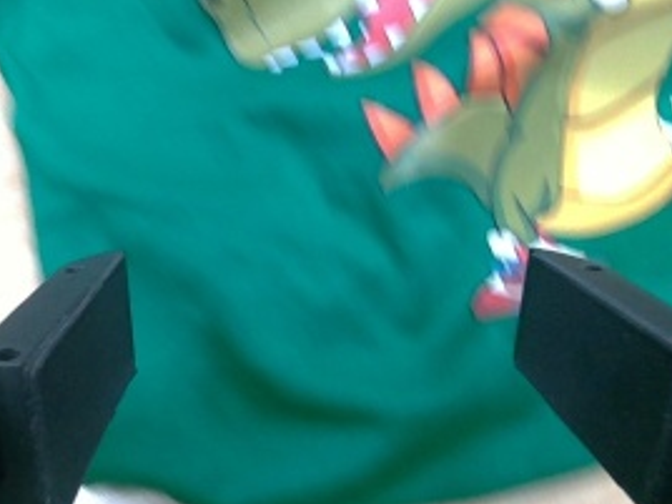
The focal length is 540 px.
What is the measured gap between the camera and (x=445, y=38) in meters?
0.17

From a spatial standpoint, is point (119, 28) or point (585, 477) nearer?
point (585, 477)

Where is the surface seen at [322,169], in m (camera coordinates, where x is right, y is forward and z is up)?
(-0.004, 0.158, 0.024)

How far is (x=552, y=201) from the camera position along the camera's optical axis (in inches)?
6.43

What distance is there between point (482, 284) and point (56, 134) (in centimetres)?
12.6

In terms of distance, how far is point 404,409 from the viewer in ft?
0.43

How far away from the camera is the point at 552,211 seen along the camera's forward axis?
162 mm

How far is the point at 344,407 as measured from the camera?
130 mm

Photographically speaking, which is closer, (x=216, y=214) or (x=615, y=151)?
(x=216, y=214)

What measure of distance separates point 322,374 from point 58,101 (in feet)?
0.37

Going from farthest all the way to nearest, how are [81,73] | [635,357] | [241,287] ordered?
1. [81,73]
2. [241,287]
3. [635,357]

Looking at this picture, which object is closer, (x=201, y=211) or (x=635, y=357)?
(x=635, y=357)

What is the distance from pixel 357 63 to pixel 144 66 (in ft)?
0.22

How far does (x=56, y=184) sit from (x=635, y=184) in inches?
6.65

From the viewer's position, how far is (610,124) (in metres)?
0.18

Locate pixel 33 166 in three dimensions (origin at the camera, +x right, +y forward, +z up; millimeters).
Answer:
(-86, 145, 24)

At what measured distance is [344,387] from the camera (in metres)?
0.13

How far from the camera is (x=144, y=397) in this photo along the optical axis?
12.1cm

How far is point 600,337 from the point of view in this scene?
79mm

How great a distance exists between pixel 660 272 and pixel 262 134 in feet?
0.39

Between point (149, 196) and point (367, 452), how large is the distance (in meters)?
0.09

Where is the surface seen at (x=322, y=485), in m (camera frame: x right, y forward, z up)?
(-0.003, 0.123, -0.053)

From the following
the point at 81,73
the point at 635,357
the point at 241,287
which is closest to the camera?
the point at 635,357
